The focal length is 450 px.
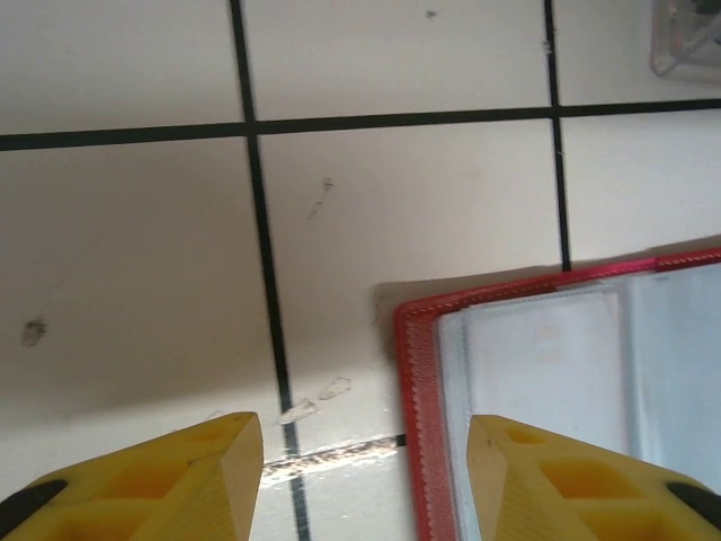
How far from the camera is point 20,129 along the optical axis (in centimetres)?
11.3

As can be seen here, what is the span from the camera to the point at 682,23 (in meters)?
0.15

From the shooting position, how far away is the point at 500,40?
14.2cm

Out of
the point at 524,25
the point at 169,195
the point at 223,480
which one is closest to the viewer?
the point at 223,480

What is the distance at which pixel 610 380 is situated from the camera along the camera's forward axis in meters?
0.15

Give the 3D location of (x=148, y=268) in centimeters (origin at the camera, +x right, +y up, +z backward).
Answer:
(-5.8, 0.1, -12.2)

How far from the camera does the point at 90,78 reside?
116 mm

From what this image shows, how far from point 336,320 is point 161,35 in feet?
0.30

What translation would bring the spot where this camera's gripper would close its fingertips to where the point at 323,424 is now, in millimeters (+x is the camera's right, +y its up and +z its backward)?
(-12, -12, -43)

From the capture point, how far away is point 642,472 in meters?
0.07

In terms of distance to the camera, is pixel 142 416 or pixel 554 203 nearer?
pixel 142 416

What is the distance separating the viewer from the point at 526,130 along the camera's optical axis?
0.479ft

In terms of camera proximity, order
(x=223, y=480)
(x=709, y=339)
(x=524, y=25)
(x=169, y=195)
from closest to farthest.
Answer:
1. (x=223, y=480)
2. (x=169, y=195)
3. (x=524, y=25)
4. (x=709, y=339)

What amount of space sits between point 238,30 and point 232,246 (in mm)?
60

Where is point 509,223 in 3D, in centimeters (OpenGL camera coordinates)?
(5.0, 1.6, -14.7)

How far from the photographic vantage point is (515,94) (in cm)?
14.4

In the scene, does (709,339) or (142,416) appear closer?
(142,416)

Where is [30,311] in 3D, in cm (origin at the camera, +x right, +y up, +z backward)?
(-8.6, -1.0, -11.6)

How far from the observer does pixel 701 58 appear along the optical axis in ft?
0.52

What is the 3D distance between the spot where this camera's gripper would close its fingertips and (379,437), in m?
0.05

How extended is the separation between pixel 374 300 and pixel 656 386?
0.357 feet

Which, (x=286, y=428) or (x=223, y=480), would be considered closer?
(x=223, y=480)

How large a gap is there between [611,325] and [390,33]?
119 mm

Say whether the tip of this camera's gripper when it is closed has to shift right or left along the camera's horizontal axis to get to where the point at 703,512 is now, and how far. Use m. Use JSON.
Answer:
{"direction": "right", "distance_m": 0.042}

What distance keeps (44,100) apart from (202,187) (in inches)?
1.73

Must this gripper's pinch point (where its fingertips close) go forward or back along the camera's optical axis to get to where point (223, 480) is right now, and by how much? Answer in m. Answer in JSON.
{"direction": "back", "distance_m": 0.023}
